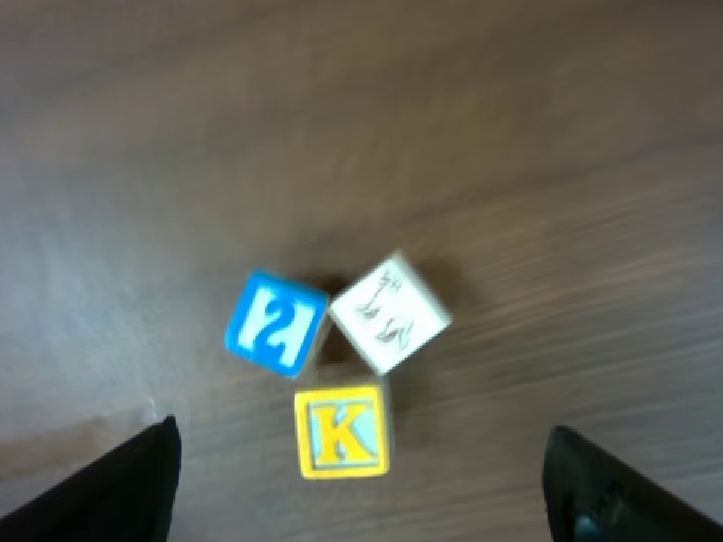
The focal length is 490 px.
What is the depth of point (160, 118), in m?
0.214
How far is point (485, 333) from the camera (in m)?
0.190
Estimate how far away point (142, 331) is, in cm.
20.7
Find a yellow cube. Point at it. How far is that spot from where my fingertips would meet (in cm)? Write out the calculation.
Where the fingertips would meet: pixel (360, 449), depth ≈ 9.5 cm
Yellow cube: pixel (341, 413), depth ≈ 16.2 cm
Forward = object depth - fingertip depth = 16.2 - 9.5 = 6.7 cm
Right of the fingertips ≈ -0.6 cm
Down from the fingertips ≈ 1.3 cm
Straight-line distance = √(forward² + right² + down²) = √(6.7² + (-0.6)² + 1.3²) = 6.9 cm
